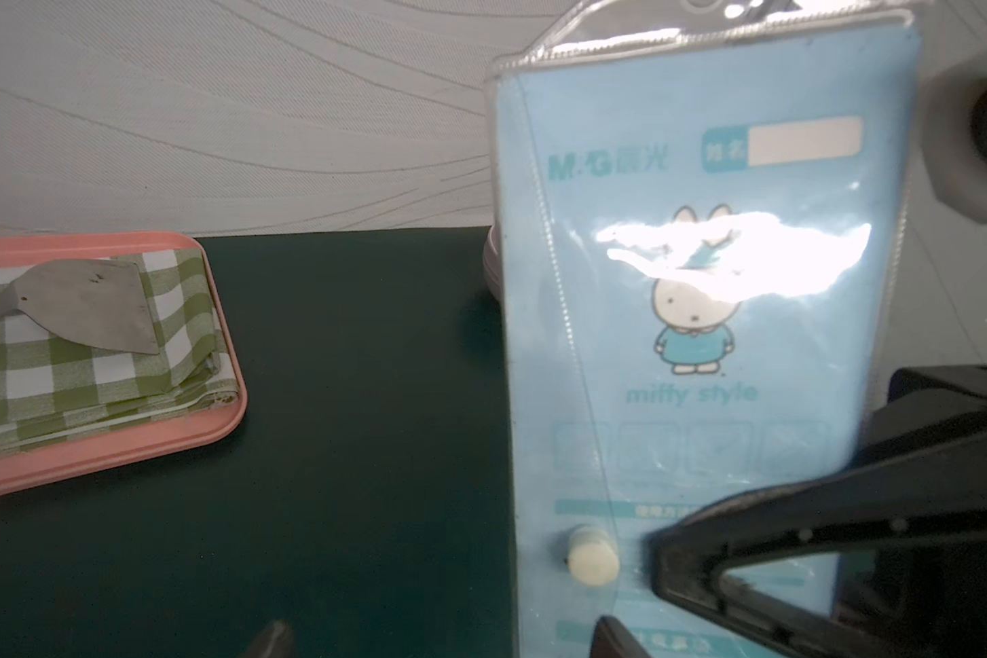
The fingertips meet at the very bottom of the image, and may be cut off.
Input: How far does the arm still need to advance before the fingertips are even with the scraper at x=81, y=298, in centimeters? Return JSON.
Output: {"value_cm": 26.6}
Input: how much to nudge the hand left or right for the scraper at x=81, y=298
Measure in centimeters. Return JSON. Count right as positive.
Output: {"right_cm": -26.1}
